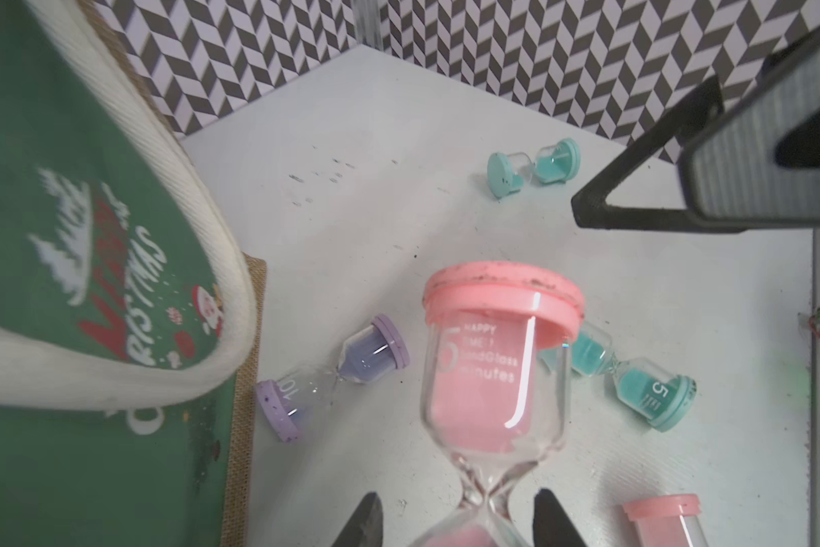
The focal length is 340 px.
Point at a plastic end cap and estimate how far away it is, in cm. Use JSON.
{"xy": [503, 179], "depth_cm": 38.9}
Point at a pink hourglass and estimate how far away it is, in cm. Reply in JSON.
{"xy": [503, 310], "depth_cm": 8.2}
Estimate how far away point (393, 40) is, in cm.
66.3
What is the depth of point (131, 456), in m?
0.141
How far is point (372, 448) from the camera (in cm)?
24.8
